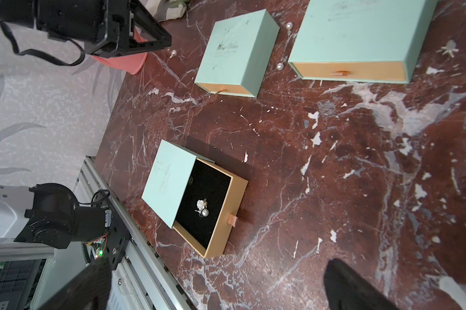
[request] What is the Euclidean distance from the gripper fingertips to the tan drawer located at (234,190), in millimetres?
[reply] 146 millimetres, roughly.
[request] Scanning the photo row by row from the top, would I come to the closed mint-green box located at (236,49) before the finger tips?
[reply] Yes.
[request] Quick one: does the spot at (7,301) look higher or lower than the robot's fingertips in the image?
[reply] The spot at (7,301) is lower in the image.
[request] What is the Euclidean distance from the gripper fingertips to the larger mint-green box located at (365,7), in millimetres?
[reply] 213 millimetres, roughly.
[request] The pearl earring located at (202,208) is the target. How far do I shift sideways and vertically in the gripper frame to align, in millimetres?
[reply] The sideways and vertical offset from the gripper's axis to the pearl earring located at (202,208) is 17 millimetres left and 95 millimetres down.
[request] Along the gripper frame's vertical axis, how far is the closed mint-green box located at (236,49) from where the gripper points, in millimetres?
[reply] Move 64 millimetres up.
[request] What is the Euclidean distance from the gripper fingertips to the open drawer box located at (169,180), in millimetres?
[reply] 215 millimetres, roughly.
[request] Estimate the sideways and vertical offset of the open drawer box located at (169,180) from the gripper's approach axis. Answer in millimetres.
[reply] In the tool frame, pointing the fingers straight at the open drawer box located at (169,180) calls for a shift of 65 millimetres left and 89 millimetres down.
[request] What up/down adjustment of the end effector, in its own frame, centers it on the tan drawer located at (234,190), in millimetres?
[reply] For the arm to point straight at the tan drawer located at (234,190), its up/down shift in gripper coordinates is 62 millimetres down.
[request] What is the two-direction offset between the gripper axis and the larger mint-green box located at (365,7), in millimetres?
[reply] Move the gripper 121 millimetres right and 102 millimetres up.
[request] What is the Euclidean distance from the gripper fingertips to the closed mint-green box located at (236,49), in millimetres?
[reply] 241 millimetres, roughly.
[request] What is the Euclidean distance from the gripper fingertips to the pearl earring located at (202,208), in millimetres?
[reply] 170 millimetres, roughly.
